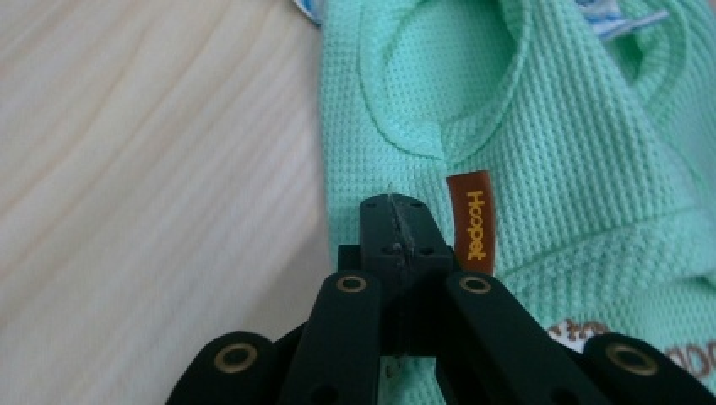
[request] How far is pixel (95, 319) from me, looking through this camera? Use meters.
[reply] About 0.103m.
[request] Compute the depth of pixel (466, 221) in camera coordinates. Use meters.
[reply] About 0.096m.
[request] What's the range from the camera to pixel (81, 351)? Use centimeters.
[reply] About 10.0cm.
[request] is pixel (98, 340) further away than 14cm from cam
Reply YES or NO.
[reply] NO.
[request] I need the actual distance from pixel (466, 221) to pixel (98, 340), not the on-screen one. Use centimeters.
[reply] About 10.6cm.
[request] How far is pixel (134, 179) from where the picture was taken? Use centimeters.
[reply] About 11.6cm.
